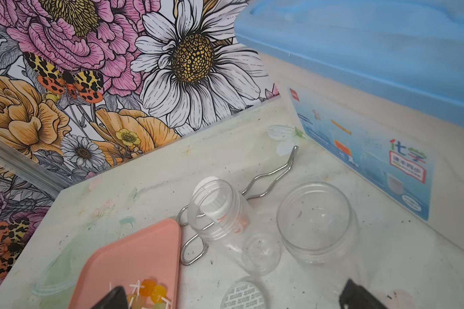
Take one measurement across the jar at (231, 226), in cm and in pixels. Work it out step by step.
Physical size ≈ 13.0 cm
Edge pixels: (195, 190), (273, 268)
Apparent size = √((273 − 195)² + (268 − 190)²) = 110 px
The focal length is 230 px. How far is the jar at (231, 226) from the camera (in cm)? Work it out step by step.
Depth = focal length × physical size / apparent size = 230 × 13.0 / 110 = 27.2 cm
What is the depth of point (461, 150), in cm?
12.1
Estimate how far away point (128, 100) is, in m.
0.55
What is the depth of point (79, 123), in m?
0.60
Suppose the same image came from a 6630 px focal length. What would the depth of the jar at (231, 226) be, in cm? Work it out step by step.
Depth = focal length × physical size / apparent size = 6630 × 13.0 / 110 = 783.5 cm
